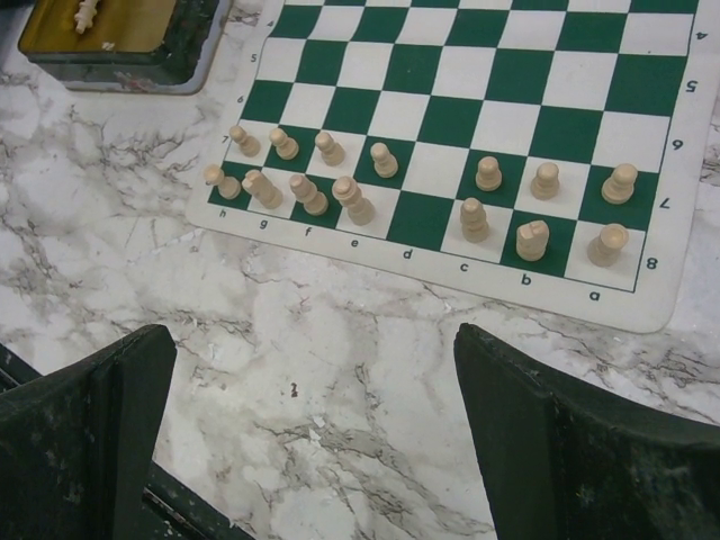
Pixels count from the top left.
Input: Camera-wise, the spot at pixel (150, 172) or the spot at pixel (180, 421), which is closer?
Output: The spot at pixel (180, 421)
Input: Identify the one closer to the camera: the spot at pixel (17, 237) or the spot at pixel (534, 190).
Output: The spot at pixel (534, 190)
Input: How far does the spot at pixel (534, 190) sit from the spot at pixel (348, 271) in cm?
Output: 12.7 centimeters
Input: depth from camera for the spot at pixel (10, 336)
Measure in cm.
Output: 39.9 centimeters
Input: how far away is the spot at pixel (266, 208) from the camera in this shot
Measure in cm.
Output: 36.1 centimeters
